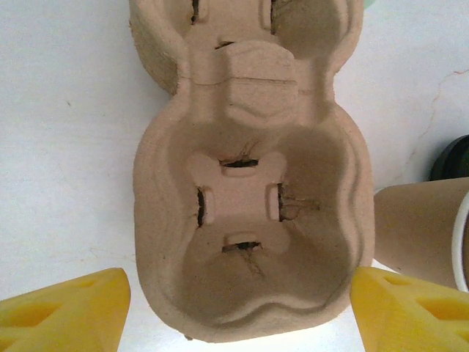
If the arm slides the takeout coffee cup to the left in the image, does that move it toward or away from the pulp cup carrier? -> toward
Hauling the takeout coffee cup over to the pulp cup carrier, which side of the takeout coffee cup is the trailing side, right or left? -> right
